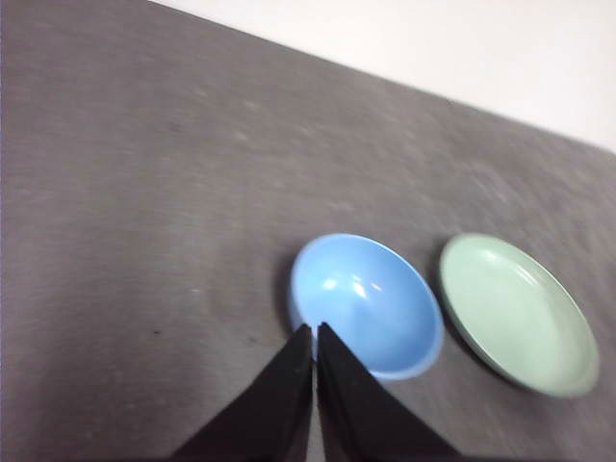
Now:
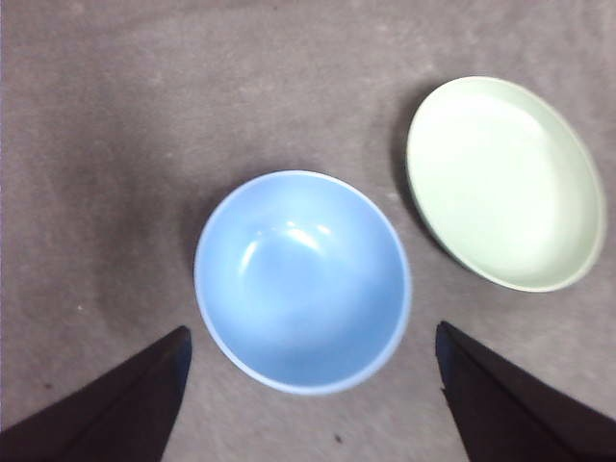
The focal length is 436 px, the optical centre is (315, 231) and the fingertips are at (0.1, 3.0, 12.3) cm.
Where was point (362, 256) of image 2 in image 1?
[404, 314]
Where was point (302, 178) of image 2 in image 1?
[372, 245]
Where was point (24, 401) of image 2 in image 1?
[138, 337]
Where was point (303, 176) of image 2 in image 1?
[373, 244]
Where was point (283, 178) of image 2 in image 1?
[360, 239]
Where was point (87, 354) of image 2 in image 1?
[191, 322]
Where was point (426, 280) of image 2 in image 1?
[449, 364]
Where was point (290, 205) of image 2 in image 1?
[358, 263]
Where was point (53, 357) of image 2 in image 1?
[167, 316]
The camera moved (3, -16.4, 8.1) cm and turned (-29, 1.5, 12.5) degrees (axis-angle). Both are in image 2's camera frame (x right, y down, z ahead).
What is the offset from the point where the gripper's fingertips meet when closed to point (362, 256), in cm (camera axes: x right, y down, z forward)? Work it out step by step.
Match in image 1: (404, 314)
Lens distortion: small
Without the rotation = (404, 314) rotated by (29, -1.5, -12.5) degrees = (387, 68)
Disparity in y = 68 − 256 = -188 px
Pixels from centre = 68 − 231 = -163 px
Depth = (focal length × move down − pixels from centre × move ahead) ÷ disparity = (436 × (-16.4) − (-163) × 8.1) ÷ (-188) = (-7150.4 − (-1320.3)) ÷ (-188) = -5830.1 ÷ (-188) = 31.0 cm
Right of the camera = (x − centre x) × depth ÷ focal length = (362 − 315) × 31.0 ÷ 436 = 3.3 cm
Down from the camera = (y − centre y) × depth ÷ focal length = (256 − 231) × 31.0 ÷ 436 = 1.8 cm
Offset = (right, down, depth) − fingertips = (3.3, 1.8, 31.0) − (0.1, 3.0, 12.3) = (3.2, -1.2, 18.7) cm
Would the fingertips close on that exact spot? no
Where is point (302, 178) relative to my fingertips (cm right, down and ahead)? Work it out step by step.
Match in image 1: (372, 245)
Lens distortion: small
Without the rotation = (372, 245) rotated by (29, -1.5, -12.5) degrees = (342, -4)
Disparity in y = -4 − 178 = -182 px
Pixels from centre = -4 − 231 = -235 px
Depth = (focal length × move down − pixels from centre × move ahead) ÷ disparity = (436 × (-16.4) − (-235) × 8.1) ÷ (-182) = (-7150.4 − (-1903.5)) ÷ (-182) = -5246.9 ÷ (-182) = 28.8 cm
Right of the camera = (x − centre x) × depth ÷ focal length = (302 − 315) × 28.8 ÷ 436 = -0.9 cm
Down from the camera = (y − centre y) × depth ÷ focal length = (178 − 231) × 28.8 ÷ 436 = -3.5 cm
Offset = (right, down, depth) − fingertips = (-0.9, -3.5, 28.8) − (0.1, 3.0, 12.3) = (-1.0, -6.5, 16.5) cm
Would the fingertips close on that exact spot? no
